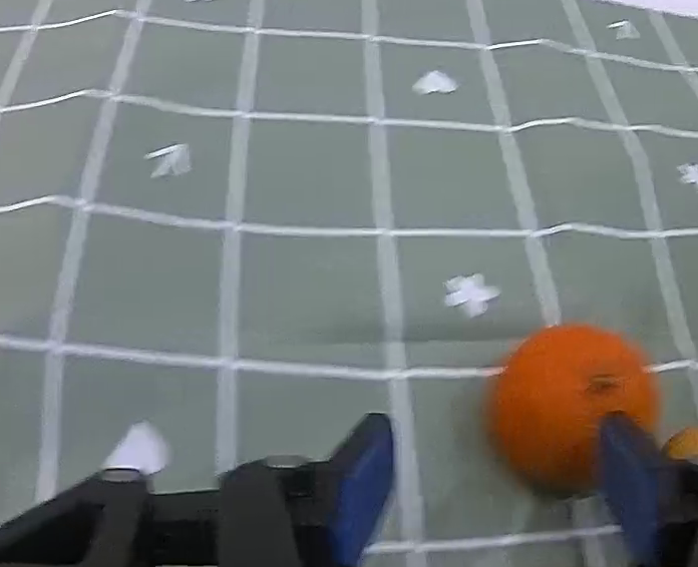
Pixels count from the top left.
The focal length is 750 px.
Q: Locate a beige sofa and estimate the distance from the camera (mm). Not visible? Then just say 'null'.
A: null
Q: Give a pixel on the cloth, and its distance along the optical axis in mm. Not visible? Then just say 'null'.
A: (191,234), 226 millimetres
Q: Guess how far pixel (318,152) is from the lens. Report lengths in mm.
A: 250 millimetres
